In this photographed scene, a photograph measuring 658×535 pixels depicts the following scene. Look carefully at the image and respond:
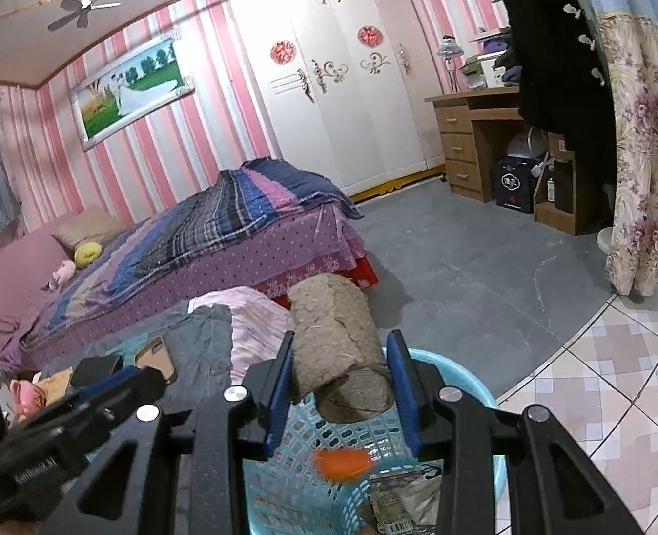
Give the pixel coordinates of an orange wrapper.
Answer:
[343,464]

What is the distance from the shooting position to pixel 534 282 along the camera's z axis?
96.9 centimetres

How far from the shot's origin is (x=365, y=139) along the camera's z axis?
7.432 feet

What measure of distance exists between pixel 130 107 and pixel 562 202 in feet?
11.273

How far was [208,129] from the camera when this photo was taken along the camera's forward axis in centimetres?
244.4

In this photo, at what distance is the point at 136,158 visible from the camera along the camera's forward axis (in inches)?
91.98

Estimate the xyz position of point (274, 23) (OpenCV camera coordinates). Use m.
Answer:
(-0.450, -1.876, 1.730)

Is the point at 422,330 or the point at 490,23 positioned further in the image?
the point at 490,23

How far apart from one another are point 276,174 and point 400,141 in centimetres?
127.9

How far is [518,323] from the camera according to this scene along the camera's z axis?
84.3 centimetres

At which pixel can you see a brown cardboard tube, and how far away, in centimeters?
(336, 344), 10.0 centimeters

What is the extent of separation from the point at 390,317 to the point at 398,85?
202.4cm

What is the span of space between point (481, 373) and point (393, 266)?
76.1cm

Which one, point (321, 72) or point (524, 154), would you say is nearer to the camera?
point (524, 154)

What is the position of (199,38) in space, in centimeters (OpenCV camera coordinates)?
(-125.4, -214.3, 203.4)

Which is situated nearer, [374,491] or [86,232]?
[374,491]

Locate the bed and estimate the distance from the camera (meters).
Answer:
(223, 241), 0.960 meters

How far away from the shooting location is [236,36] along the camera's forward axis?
2.130 metres

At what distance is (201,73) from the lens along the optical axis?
86.41 inches

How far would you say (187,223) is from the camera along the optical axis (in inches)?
49.38
